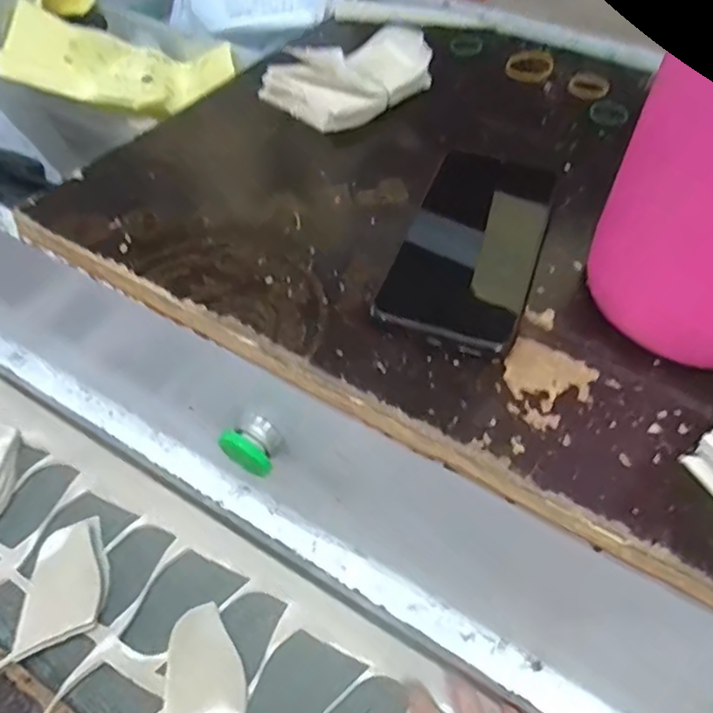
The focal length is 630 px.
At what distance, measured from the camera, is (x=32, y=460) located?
63.7 centimetres

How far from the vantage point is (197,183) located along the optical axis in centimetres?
41.0

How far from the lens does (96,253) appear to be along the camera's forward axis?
14.24 inches

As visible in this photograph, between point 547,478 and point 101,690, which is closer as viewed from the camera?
point 547,478

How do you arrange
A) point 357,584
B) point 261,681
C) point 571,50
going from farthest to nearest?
point 571,50 > point 261,681 > point 357,584

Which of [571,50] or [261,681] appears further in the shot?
[571,50]

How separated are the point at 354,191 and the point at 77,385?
33.6 cm

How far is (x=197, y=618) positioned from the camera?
20.49 inches

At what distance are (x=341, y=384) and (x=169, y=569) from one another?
0.353 m

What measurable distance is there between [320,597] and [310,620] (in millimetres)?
20

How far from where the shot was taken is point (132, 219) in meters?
0.382

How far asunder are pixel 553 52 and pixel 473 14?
0.110 m

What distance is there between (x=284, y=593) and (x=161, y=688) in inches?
4.69

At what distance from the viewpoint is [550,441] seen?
0.939 ft

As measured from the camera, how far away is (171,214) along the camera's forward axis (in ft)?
1.276

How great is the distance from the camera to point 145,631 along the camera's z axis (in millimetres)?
533

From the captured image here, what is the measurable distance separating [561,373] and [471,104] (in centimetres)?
26.7

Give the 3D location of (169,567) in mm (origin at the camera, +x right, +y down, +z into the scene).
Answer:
(-169, 191, 566)

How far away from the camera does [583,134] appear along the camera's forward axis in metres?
0.454

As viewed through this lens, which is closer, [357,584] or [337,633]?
[357,584]

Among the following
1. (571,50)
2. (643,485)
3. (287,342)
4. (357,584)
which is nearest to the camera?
(643,485)

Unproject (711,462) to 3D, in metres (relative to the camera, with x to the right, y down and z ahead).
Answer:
(0.156, 0.047, 0.276)

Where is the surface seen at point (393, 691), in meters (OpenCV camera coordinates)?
(0.030, 0.267, 0.499)
